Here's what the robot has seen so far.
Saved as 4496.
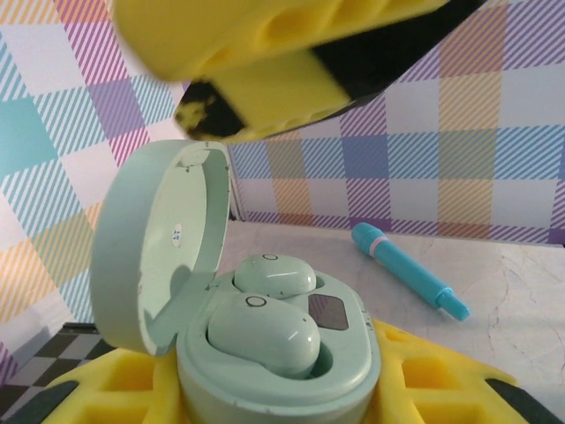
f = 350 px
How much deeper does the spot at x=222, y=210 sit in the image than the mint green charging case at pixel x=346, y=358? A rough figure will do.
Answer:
approx. 4 centimetres
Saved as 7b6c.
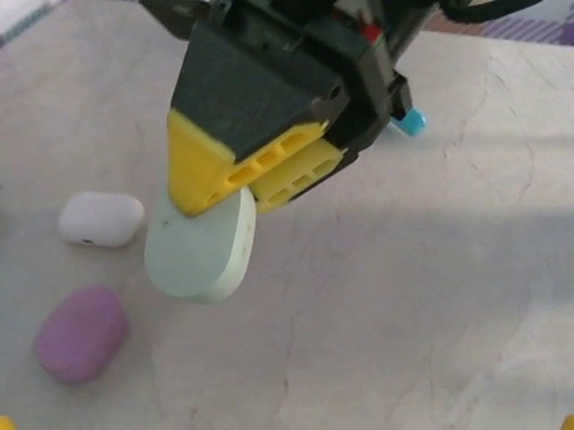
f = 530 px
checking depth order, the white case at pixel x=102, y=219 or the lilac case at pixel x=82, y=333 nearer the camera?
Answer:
the lilac case
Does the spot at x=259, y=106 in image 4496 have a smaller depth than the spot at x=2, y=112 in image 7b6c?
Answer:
yep
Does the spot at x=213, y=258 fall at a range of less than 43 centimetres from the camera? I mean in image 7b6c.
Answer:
yep
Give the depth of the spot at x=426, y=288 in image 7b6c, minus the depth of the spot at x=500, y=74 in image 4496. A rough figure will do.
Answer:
-18 centimetres
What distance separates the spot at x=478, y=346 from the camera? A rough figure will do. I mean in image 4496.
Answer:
approx. 39 centimetres
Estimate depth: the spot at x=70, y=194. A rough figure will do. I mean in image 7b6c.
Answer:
approx. 43 centimetres
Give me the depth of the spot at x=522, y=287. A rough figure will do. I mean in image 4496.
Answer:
approx. 45 centimetres
